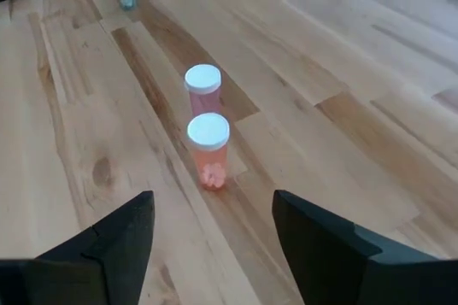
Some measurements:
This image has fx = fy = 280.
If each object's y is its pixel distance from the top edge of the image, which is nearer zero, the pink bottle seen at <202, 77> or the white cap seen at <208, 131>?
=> The pink bottle
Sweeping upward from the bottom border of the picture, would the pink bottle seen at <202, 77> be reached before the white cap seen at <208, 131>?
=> No
